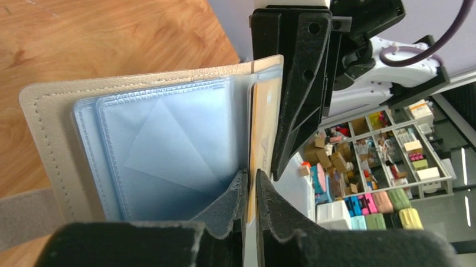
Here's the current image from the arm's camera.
* **TCP to the gold credit card at x=266, y=94 along tool axis:** 2.5 centimetres.
* **sideways alignment to the gold credit card at x=266, y=94:** 0.7 centimetres to the right.
* **the beige cover at x=47, y=99 L/R:** Left.
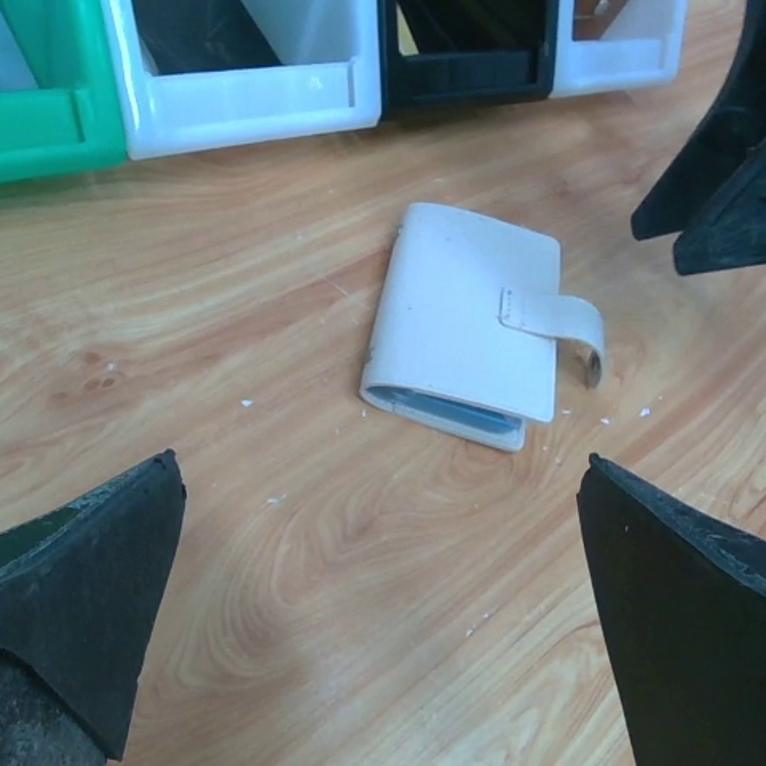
* **TCP to the card holder at x=476, y=318 along tool axis:** 12.6 centimetres.
* **sideways alignment to the card holder at x=476, y=318:** 3.8 centimetres to the right.
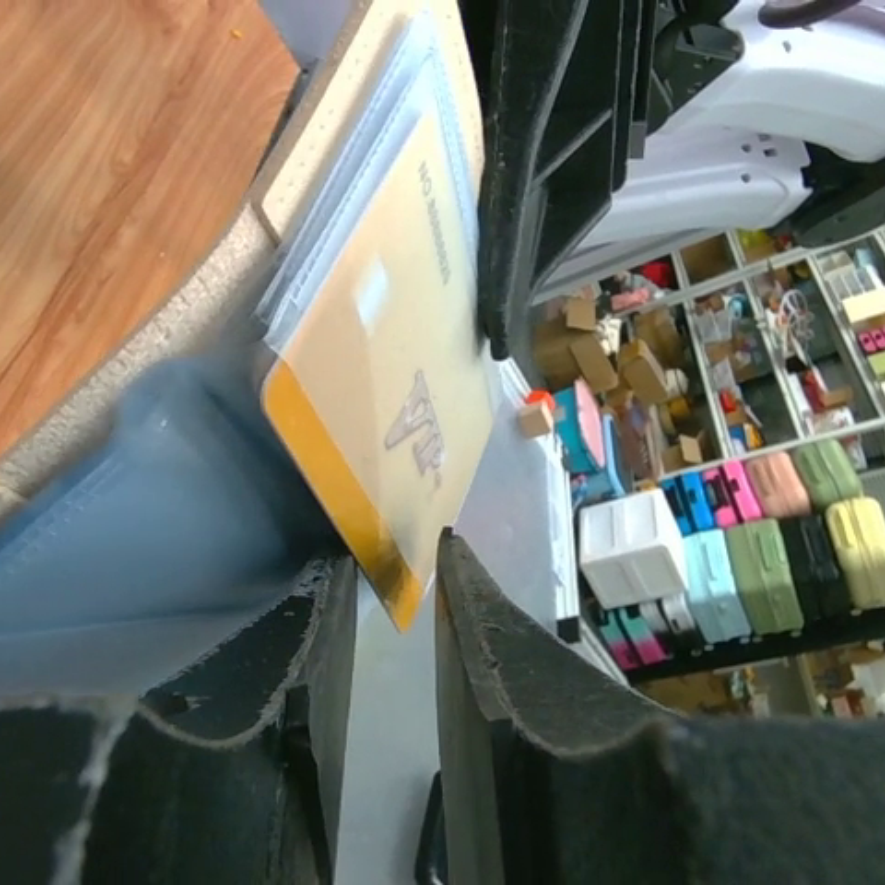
* **TCP to the gold credit card at x=375, y=386 along tool axis:** 1.5 centimetres.
* **sideways alignment to the gold credit card at x=375, y=386:** 0.4 centimetres to the left.
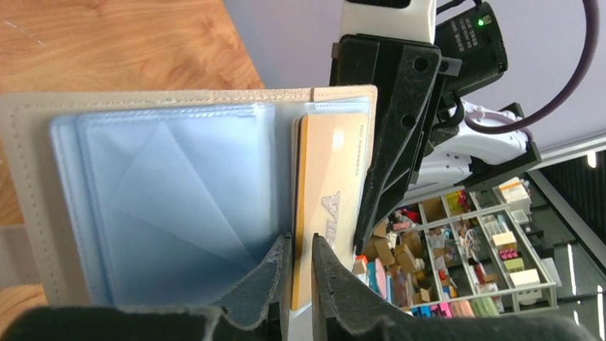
* **TCP to the gold credit card at x=334, y=134 along tool axis:** 2.9 centimetres.
* **sideways alignment to the beige cover at x=24, y=110:** 6.7 centimetres to the left.
